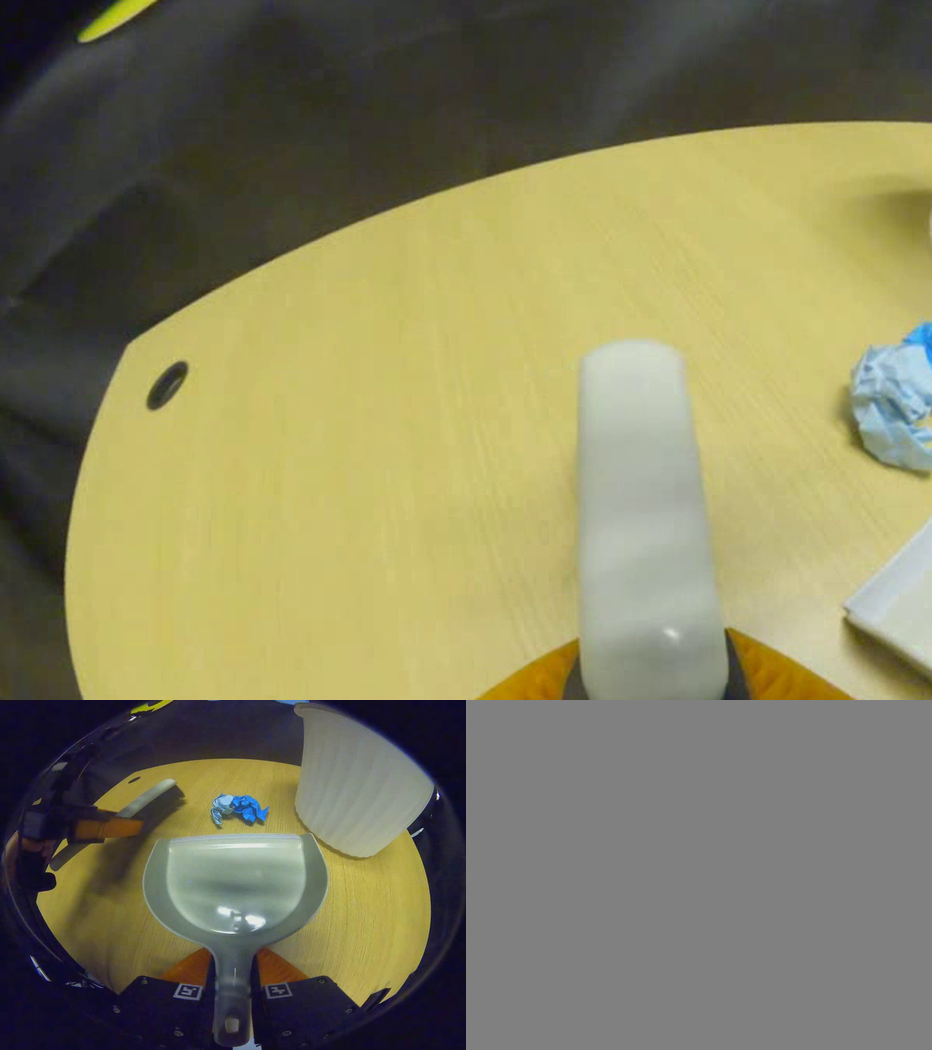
Q1. In terms of distance to the camera, which is greater: the broom near [642, 502] or the point at [420, 670]? Return JSON.
A1. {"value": "point at [420, 670]"}

Q2. From where this photo was taken, how far away is the point at [334, 274]? (in m) Return JSON.
A2. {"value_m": 0.455}

Q3. Find the distance between the point at [871, 564] and the camera. (in m) Return JSON.
A3. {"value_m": 0.133}

Q4. Estimate the camera's range to the point at [591, 496]. (in m) Return JSON.
A4. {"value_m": 0.125}

Q5. The point at [456, 652] — depth? (in m) Return JSON.
A5. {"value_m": 0.177}

Q6. Estimate, in the real 3D scene, the distance from the point at [238, 415] to the broom near [642, 502]. (in m) Return JSON.
A6. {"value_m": 0.323}

Q7. How far from the camera would you say the point at [459, 343] is? (in m) Return JSON.
A7. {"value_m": 0.314}

Q8. Could you estimate how far the point at [238, 415] is from the camera? (in m) Return JSON.
A8. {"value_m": 0.352}

